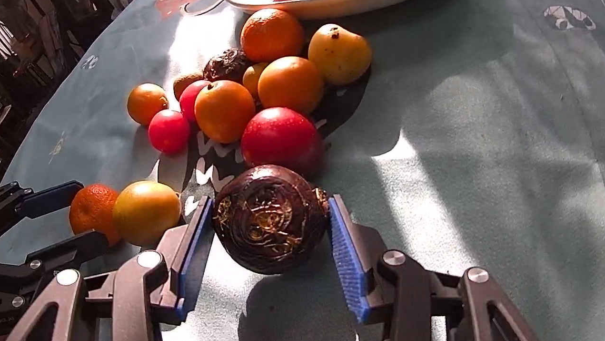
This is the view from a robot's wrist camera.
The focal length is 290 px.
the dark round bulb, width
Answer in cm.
4.3 centimetres

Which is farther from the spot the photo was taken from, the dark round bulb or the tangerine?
the tangerine

